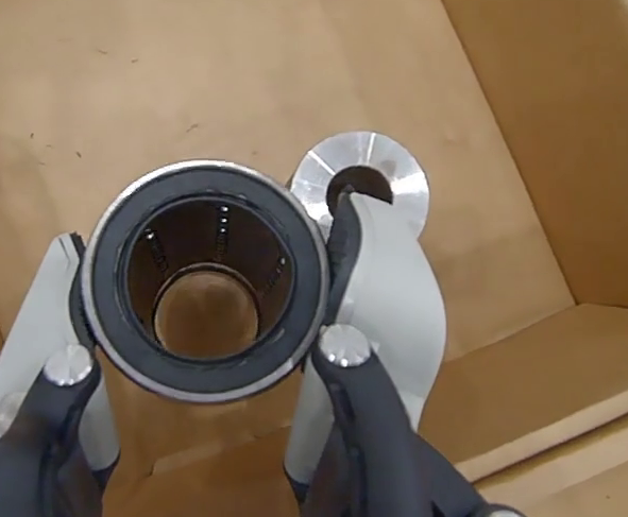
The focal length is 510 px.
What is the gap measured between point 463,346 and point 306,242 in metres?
0.104

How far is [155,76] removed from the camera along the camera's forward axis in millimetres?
178

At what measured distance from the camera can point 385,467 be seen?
74mm

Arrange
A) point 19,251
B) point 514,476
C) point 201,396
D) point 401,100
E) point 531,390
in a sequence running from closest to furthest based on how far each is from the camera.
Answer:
point 201,396, point 514,476, point 531,390, point 19,251, point 401,100

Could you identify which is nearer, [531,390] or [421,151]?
[531,390]

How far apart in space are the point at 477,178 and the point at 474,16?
0.057 metres

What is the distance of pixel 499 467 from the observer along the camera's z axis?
12.7 centimetres

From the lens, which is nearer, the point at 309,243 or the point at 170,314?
the point at 309,243

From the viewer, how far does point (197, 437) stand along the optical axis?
176 millimetres

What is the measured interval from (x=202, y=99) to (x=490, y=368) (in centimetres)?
13.5

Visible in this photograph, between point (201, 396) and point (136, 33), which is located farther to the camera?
point (136, 33)

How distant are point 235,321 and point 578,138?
0.126m

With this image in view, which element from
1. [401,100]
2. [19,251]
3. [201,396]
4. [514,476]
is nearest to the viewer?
[201,396]

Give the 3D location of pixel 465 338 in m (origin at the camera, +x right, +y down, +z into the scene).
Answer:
(0.053, 0.029, 0.193)

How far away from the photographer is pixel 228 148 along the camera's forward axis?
0.181 m

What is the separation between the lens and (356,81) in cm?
18.9

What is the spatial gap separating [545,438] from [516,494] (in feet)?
0.047

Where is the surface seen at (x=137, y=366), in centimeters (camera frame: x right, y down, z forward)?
(-3.6, 2.2, 9.8)

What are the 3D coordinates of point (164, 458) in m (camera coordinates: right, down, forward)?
(-0.053, 0.070, 0.174)

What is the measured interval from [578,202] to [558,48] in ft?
0.163

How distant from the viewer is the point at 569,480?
0.128 metres

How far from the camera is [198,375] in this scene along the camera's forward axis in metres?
0.100

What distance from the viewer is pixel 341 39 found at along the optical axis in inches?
7.43
